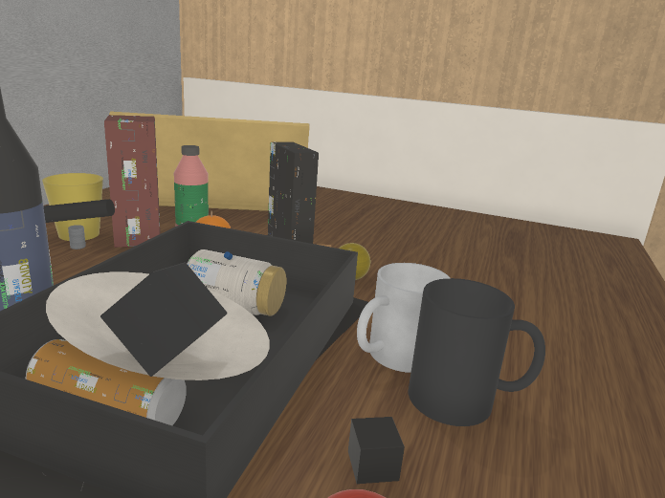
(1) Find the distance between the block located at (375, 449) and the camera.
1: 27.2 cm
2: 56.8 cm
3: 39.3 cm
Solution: 3
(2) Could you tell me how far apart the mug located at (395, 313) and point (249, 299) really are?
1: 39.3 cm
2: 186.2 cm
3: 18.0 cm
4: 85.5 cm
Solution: 3
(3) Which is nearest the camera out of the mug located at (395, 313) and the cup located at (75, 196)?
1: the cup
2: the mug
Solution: 2
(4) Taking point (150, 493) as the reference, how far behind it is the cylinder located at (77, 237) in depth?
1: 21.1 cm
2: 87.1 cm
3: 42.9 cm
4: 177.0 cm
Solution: 3
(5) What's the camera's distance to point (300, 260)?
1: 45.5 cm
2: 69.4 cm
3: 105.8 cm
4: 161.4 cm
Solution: 2
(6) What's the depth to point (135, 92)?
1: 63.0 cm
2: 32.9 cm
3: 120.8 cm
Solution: 3
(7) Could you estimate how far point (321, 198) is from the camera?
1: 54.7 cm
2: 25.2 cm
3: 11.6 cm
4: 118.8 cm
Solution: 4
